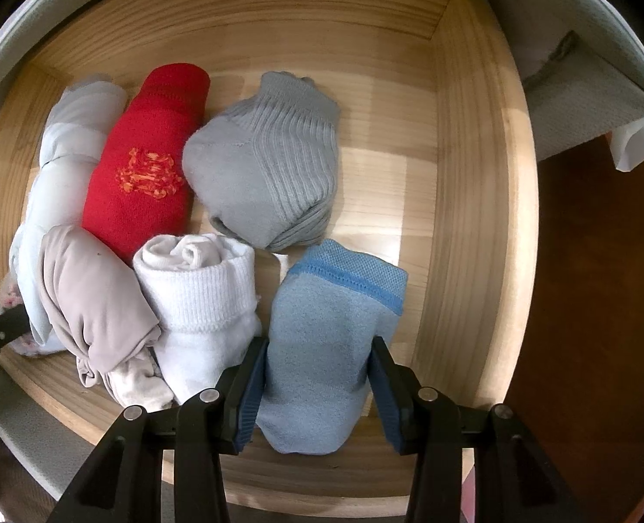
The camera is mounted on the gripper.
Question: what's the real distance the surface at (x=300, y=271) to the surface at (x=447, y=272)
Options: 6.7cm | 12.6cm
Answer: 6.7cm

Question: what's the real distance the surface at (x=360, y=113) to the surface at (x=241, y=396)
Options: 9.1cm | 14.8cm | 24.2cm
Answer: 14.8cm

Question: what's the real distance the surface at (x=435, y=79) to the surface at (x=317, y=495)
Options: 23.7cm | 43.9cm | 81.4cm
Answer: 23.7cm

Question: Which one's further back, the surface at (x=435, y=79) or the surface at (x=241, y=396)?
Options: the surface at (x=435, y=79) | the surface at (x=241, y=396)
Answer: the surface at (x=435, y=79)

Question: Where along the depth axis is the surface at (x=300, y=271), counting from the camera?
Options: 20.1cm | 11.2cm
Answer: 11.2cm

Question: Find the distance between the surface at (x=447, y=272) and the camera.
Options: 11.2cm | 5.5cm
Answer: 11.2cm

